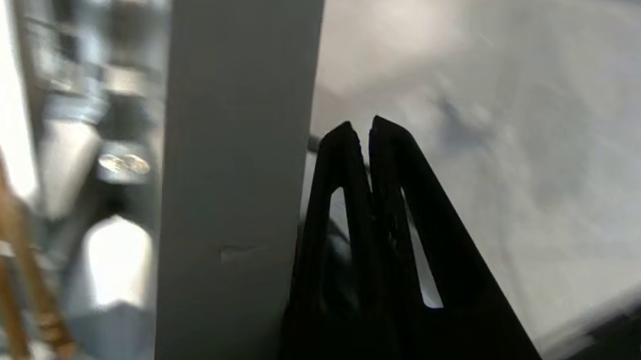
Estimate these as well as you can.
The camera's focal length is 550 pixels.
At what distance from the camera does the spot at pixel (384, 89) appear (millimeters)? 841 millimetres
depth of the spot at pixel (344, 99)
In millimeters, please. 834 millimetres
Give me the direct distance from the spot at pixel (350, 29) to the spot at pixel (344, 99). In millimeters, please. 105 millimetres
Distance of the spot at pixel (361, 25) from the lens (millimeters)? 794 millimetres
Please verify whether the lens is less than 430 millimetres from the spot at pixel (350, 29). No
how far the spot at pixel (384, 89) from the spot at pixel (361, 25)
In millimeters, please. 106 millimetres
